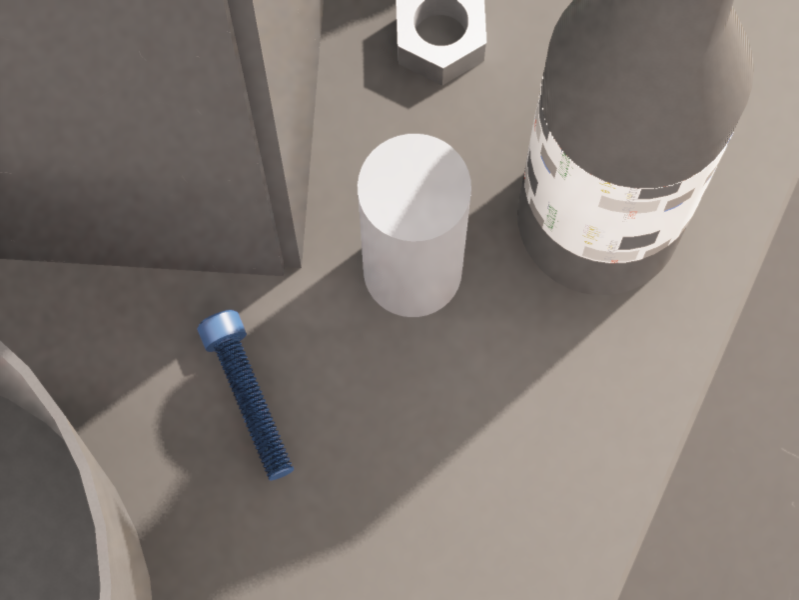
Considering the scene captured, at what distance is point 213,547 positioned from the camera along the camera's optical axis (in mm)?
621

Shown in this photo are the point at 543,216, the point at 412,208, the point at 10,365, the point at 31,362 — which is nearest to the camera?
the point at 10,365

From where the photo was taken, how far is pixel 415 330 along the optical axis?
0.64 m

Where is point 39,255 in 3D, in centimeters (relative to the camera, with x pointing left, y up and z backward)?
(12.9, 1.6, -64.2)

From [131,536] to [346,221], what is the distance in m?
0.14

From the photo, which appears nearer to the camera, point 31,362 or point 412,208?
point 412,208

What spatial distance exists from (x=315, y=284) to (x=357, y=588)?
0.11 m

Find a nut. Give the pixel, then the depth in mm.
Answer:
[439, 57], 653 mm

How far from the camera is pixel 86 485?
51.1 cm

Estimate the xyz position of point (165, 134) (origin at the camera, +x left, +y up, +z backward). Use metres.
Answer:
(0.067, 0.048, -0.516)

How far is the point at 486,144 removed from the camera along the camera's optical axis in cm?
66.2

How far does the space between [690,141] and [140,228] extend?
0.642ft

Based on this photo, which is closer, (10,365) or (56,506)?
(10,365)

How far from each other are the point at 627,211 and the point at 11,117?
188 millimetres

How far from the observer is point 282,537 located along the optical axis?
2.041ft

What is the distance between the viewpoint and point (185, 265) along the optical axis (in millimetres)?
643

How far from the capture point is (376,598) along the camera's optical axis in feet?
2.02

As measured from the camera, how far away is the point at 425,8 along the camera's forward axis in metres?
0.67

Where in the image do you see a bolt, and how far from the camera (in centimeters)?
[246,389], 62.4 centimeters
